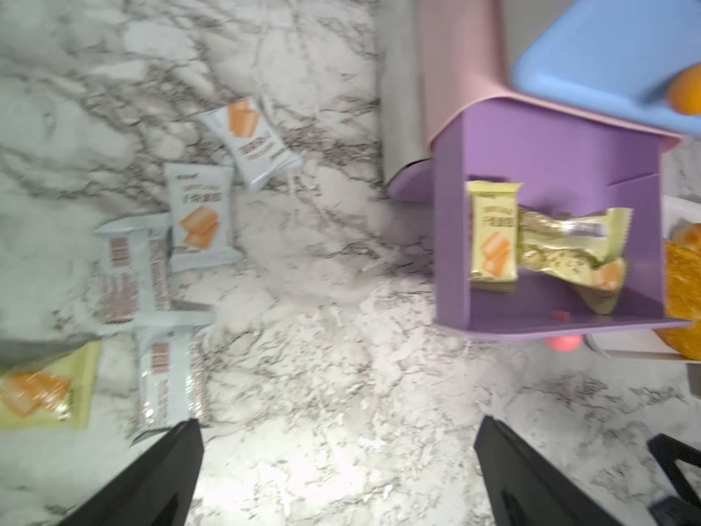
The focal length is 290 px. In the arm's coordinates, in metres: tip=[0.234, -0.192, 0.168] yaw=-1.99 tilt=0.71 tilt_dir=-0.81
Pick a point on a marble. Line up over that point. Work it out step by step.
Marble: pixel (315, 342)
Where the gripper would land: (275, 366)
Offset right in the image ≈ 0.035 m
Offset up in the image ≈ 0.018 m
Image right, in the arm's axes = (cos(yaw), sin(yaw)) = (cos(-1.99), sin(-1.99)) = (-0.407, -0.913)
Image up, in the arm's axes = (-sin(yaw), cos(yaw)) = (0.913, -0.407)
Move = offset right · image right + offset up · image up = 0.035 · (-0.407, -0.913) + 0.018 · (0.913, -0.407) = (0.002, -0.039) m
Goal = tip + move = (0.234, -0.192) + (0.002, -0.039) = (0.236, -0.231) m
Length of the move = √(0.002² + (-0.039)²) = 0.039 m
Lined up before the move (within 0.02 m)? 0.039 ≥ 0.02, so no
